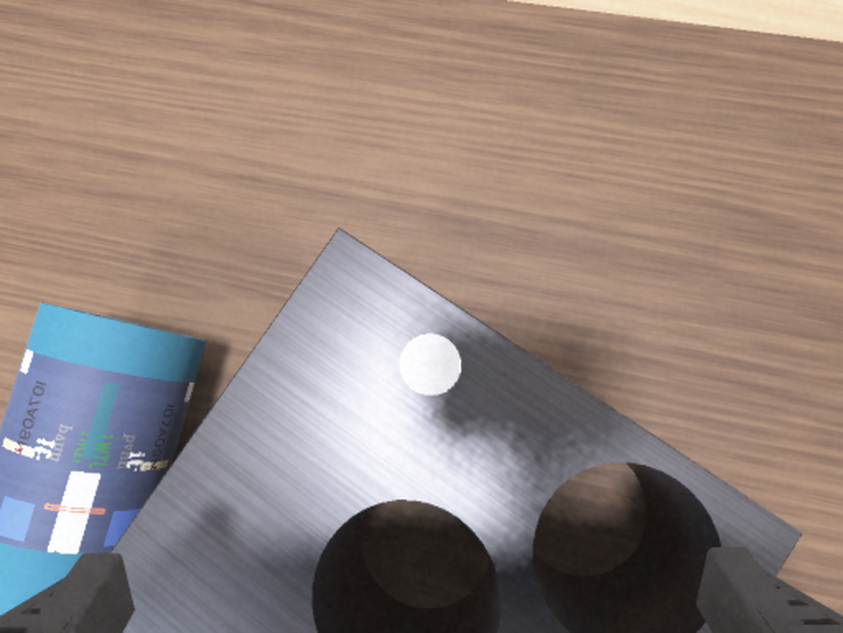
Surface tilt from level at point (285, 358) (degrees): 0°
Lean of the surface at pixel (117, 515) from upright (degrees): 28°
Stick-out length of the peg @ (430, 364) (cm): 0.7 cm
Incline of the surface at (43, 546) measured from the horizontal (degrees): 24°
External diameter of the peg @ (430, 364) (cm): 1.5 cm
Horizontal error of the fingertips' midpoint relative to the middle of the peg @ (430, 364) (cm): 4.2 cm
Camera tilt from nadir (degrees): 10°
